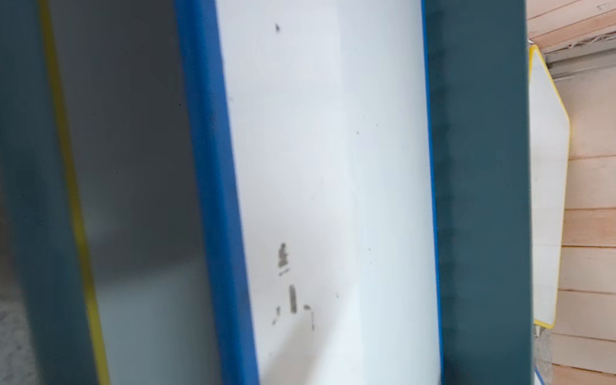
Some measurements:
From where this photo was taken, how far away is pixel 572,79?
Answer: 58.1 cm
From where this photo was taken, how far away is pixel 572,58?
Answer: 56.7 cm
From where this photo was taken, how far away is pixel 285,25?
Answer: 10.0 cm
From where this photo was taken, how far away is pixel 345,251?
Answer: 13.2 cm
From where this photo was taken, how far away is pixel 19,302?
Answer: 12.3 cm
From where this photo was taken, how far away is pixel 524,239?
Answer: 22.3 cm
